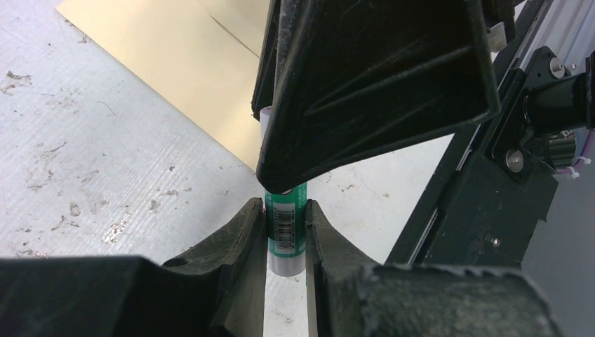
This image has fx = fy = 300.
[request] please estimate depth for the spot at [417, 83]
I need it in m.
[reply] 0.093 metres.
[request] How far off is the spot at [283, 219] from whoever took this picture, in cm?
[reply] 12.9 centimetres.
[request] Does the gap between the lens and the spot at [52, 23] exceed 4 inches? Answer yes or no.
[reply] Yes.
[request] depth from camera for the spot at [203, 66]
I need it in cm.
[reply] 27.1 centimetres.
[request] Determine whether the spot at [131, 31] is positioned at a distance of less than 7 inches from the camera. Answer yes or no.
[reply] No.
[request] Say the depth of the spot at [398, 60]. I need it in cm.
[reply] 9.1 centimetres.
